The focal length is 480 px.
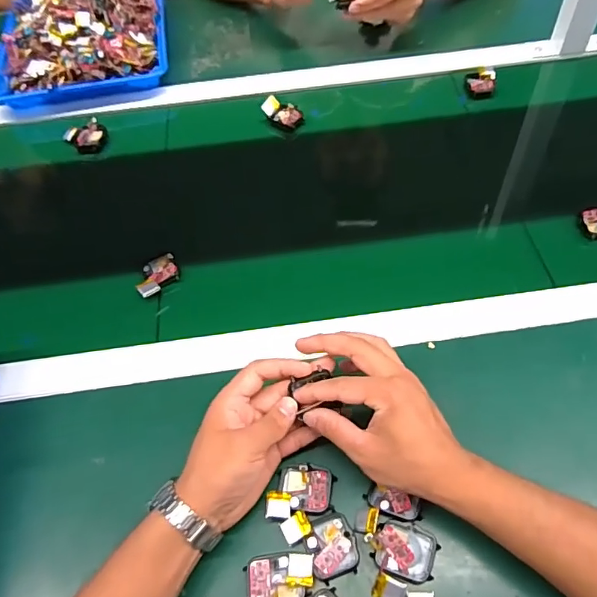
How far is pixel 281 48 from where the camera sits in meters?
0.815

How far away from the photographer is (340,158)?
110.7 centimetres

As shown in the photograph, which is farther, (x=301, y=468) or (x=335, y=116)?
(x=335, y=116)

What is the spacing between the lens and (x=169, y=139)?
668 millimetres

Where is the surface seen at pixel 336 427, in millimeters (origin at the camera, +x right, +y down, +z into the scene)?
(29, 97, 348)

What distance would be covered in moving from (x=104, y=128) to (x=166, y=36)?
195 millimetres

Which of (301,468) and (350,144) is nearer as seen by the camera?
(301,468)

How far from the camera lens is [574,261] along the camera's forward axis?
51.8 centimetres

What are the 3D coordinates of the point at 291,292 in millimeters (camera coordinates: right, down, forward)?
(-8, -6, 609)

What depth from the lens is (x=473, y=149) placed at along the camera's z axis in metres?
1.047

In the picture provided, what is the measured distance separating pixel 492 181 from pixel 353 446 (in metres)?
0.886

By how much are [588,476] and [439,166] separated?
0.840 m

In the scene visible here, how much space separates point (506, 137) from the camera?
996 mm

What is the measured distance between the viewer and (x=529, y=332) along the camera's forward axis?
44.5cm

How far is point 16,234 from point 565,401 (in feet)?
3.898

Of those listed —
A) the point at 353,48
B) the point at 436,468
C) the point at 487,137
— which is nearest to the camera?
the point at 436,468

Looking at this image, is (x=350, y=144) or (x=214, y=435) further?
(x=350, y=144)

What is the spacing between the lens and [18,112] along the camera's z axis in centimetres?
71.4

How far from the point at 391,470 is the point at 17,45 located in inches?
31.33

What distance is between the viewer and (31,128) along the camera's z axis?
722mm

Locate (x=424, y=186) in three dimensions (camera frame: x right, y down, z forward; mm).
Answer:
(293, -254, 1108)

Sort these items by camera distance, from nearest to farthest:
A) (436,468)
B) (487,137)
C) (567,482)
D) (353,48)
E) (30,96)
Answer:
1. (436,468)
2. (567,482)
3. (30,96)
4. (353,48)
5. (487,137)

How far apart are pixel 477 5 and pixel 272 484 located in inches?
33.93
